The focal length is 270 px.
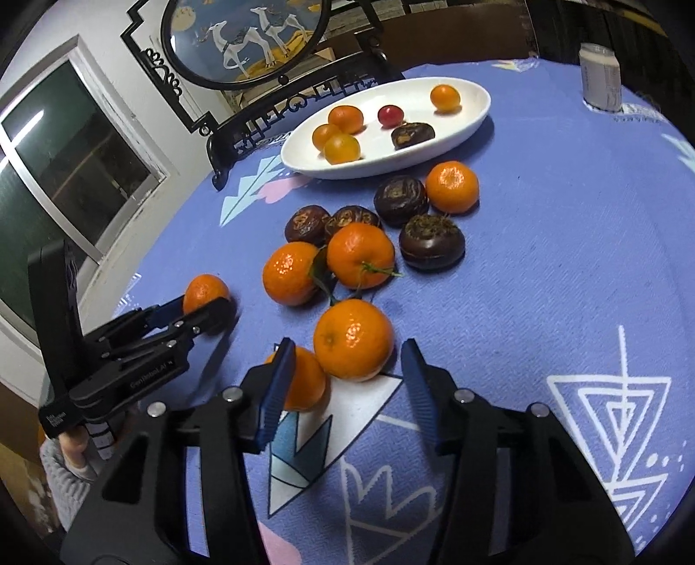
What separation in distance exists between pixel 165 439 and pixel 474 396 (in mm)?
95

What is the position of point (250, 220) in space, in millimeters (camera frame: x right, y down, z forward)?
(-113, -64, 293)

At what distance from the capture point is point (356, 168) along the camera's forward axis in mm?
205

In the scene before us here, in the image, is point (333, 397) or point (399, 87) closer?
point (333, 397)

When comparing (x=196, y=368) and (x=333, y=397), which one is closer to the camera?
(x=333, y=397)

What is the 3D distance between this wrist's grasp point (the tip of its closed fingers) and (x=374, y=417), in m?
0.04

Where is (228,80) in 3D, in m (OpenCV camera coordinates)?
(-0.212, -0.347, 0.346)

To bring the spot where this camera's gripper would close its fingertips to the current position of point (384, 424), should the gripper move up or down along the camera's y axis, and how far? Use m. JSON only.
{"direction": "down", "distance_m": 0.038}

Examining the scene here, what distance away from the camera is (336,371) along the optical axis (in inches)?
4.68

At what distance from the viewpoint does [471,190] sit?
15.9 cm

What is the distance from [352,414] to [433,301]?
0.08m

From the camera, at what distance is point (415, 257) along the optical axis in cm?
14.8

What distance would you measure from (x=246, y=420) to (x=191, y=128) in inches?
20.97

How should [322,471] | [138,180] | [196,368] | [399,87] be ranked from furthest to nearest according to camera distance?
[138,180]
[399,87]
[196,368]
[322,471]

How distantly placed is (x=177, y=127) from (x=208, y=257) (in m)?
1.26

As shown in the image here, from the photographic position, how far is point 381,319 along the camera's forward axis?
124 millimetres

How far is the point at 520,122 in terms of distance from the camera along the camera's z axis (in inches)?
8.38

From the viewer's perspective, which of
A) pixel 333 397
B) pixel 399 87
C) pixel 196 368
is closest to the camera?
pixel 333 397

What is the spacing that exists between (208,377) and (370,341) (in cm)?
14.6

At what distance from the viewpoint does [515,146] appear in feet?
0.64

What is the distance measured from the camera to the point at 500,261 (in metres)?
0.14

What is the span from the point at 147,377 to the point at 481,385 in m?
0.17

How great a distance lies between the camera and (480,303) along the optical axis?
134mm

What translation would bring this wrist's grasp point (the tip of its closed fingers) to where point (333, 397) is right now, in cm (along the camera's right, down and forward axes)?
(-0.9, 3.1, 0.8)

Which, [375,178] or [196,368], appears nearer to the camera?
[196,368]

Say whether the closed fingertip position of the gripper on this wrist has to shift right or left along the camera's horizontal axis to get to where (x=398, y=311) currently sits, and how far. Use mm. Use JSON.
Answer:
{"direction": "right", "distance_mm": 28}

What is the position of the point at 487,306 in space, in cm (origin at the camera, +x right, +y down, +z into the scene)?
(7.6, 1.7, 13.1)
